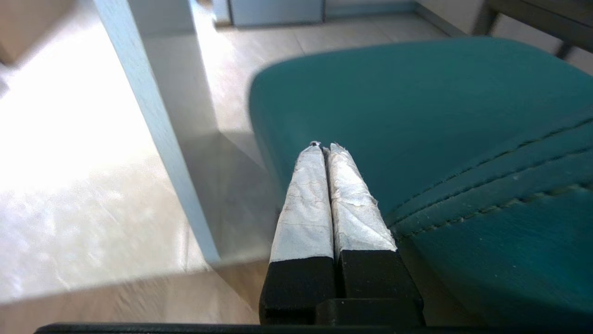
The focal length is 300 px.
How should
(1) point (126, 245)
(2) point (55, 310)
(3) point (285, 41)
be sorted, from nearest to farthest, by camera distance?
1. (2) point (55, 310)
2. (1) point (126, 245)
3. (3) point (285, 41)

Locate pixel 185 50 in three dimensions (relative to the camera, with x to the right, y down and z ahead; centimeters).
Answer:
(-29.3, -31.3, 78.4)

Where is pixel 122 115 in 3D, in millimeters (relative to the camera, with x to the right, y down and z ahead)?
(-829, -263, 1419)

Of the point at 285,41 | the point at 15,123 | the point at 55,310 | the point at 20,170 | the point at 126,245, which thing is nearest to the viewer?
the point at 55,310

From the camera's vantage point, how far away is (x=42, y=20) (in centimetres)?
205.2

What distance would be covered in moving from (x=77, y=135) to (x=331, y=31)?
1.648 meters

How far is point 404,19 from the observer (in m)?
2.240

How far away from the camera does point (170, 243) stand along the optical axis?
927mm

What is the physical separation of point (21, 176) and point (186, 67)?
2.902 feet

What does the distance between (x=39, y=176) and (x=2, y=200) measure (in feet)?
0.418

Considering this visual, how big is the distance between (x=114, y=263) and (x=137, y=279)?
99 mm

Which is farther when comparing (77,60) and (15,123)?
(77,60)

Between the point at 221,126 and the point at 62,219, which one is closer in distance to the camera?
the point at 62,219

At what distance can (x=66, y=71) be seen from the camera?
172.4cm

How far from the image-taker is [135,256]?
89.4 cm

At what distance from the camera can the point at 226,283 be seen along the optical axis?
843 mm

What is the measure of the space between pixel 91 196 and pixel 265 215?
2.061ft

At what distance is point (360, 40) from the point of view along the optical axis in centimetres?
198.1

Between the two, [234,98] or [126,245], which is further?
[234,98]

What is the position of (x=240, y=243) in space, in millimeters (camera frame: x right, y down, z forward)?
(-175, 225, 928)

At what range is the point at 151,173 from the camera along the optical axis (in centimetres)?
114.5

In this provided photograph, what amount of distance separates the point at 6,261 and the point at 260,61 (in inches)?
56.26

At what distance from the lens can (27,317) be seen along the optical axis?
776mm
